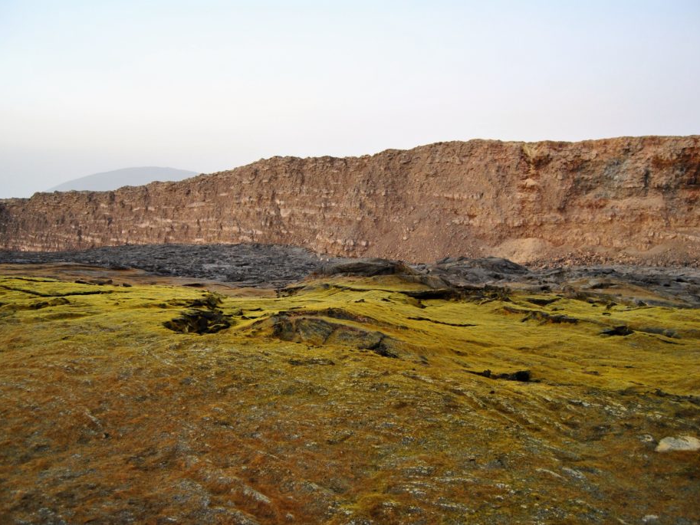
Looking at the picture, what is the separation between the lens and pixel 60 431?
8.54 metres

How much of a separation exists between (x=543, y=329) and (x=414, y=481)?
12644 mm

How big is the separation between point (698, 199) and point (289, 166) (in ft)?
126

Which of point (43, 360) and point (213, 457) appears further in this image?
point (43, 360)

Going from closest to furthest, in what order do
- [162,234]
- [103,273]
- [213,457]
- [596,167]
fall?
[213,457] < [103,273] < [596,167] < [162,234]

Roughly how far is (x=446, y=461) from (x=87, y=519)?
4.35 m

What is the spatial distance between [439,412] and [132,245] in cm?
5706

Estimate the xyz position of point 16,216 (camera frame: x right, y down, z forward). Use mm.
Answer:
(-45049, -6215, 77755)

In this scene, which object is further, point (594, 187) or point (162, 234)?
point (162, 234)

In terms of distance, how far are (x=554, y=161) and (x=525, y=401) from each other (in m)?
44.9

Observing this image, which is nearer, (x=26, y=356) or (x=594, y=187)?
(x=26, y=356)

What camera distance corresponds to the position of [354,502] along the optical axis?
21.7 ft

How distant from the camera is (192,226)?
67.7 metres

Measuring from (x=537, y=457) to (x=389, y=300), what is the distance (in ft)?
45.4

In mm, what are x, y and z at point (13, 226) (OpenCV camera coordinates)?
(-45319, -4853, 77501)

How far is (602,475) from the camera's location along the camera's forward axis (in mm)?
7484

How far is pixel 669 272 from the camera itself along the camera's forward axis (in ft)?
130

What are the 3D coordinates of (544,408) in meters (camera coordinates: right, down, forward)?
(3.30, 2.48, 9.89)

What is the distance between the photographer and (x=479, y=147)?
5491 centimetres

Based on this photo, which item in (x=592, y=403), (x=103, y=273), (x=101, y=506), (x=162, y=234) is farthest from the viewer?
(x=162, y=234)

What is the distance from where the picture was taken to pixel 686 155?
45.6 metres

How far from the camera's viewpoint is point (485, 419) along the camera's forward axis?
917cm

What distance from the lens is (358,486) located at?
23.1 ft
